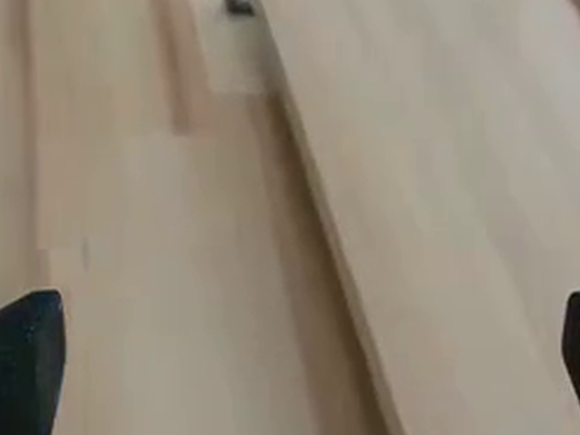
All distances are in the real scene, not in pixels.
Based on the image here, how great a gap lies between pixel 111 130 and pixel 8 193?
0.06 metres

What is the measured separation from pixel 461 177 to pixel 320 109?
2.93 inches

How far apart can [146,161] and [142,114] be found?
3.1 centimetres

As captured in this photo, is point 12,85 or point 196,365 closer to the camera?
point 196,365

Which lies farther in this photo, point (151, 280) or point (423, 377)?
point (151, 280)

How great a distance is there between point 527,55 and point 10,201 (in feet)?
0.94

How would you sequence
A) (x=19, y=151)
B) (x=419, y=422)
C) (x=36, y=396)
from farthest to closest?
1. (x=19, y=151)
2. (x=419, y=422)
3. (x=36, y=396)

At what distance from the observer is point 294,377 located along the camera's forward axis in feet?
1.12

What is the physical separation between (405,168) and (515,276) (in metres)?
0.07

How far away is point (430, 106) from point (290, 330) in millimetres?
133

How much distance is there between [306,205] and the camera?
0.39 metres

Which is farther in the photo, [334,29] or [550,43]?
[550,43]

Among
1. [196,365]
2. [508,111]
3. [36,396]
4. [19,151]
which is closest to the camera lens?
[36,396]

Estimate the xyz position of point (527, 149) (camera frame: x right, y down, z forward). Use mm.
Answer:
(118, -34, 386)

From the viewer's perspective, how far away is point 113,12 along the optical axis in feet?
1.42

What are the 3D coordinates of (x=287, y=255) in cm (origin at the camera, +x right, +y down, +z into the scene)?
(-0.2, 1.8, 37.3)

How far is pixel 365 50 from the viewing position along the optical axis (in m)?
0.40

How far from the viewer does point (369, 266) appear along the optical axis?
1.071 ft

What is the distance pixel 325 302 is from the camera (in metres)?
0.36

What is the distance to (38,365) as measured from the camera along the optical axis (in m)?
0.09

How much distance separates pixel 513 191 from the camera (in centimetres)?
36.9

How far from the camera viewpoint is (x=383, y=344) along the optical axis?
0.31 m

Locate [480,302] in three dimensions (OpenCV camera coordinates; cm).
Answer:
(8.0, 3.6, 33.0)
